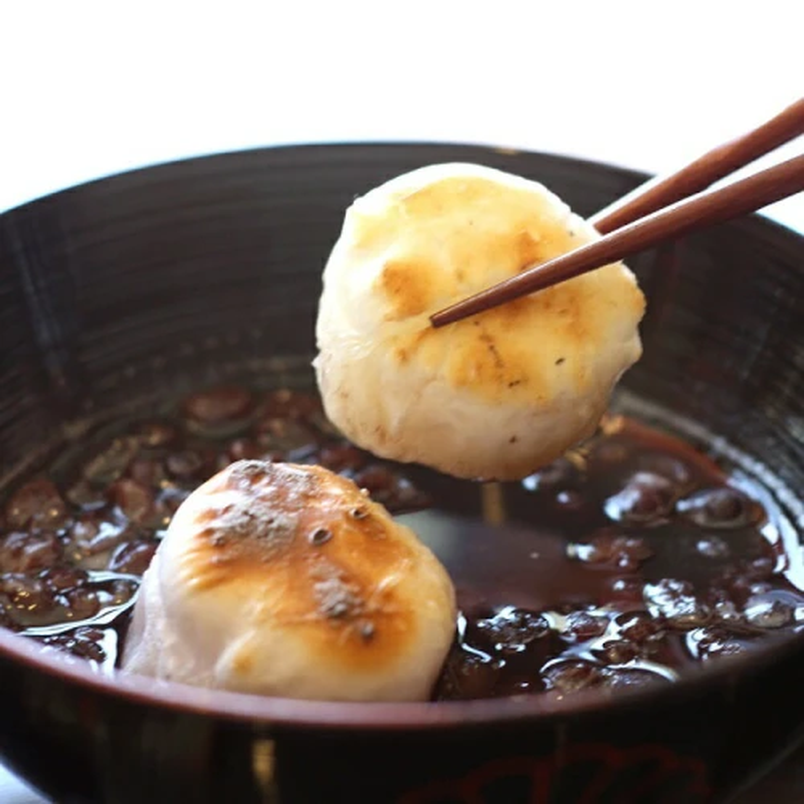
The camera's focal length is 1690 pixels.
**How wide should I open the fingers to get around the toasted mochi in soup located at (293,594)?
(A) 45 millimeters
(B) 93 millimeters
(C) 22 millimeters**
A

